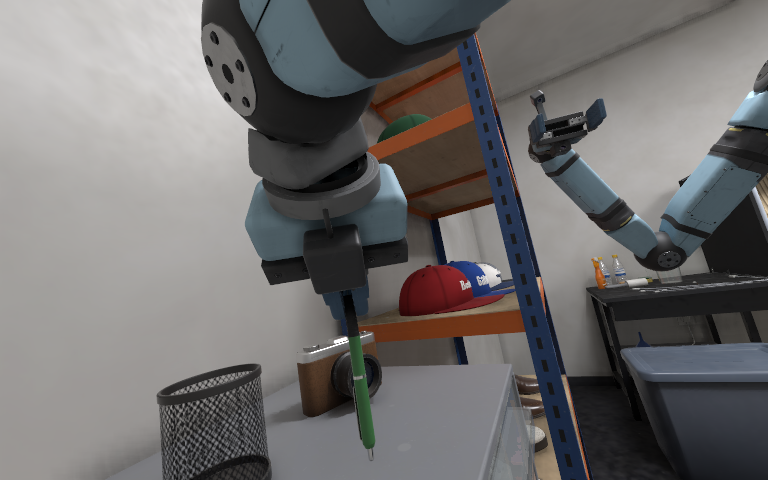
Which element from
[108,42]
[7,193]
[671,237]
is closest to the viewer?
[7,193]

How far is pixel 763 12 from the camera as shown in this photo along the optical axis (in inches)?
73.71

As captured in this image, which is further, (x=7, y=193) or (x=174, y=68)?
(x=174, y=68)

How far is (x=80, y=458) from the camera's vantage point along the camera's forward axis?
30.9 centimetres

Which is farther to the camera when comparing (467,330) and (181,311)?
(467,330)

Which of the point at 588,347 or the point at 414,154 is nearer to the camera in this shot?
the point at 414,154

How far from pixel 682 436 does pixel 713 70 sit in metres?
2.369

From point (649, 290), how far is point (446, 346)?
1251 millimetres

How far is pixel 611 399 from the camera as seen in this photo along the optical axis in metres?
1.957

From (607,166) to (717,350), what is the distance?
140.0 centimetres

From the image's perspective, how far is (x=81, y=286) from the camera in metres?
0.339

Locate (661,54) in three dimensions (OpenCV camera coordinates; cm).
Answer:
(204.6, -136.8, 210.6)

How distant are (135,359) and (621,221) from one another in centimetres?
99.1

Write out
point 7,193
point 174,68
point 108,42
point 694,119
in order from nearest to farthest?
1. point 7,193
2. point 108,42
3. point 174,68
4. point 694,119

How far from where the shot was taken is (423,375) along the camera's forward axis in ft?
1.519

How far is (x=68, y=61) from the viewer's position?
14.81 inches

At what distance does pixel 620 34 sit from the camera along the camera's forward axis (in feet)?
6.775

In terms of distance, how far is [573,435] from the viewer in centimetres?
47.5

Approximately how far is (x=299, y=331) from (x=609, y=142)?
270.0cm

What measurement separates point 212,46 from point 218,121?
0.534 m

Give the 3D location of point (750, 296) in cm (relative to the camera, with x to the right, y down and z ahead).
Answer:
(182.9, 28.2, 142.5)

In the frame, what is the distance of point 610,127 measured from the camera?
222.9cm

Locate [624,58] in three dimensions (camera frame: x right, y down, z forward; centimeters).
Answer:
(186.1, -140.4, 221.0)
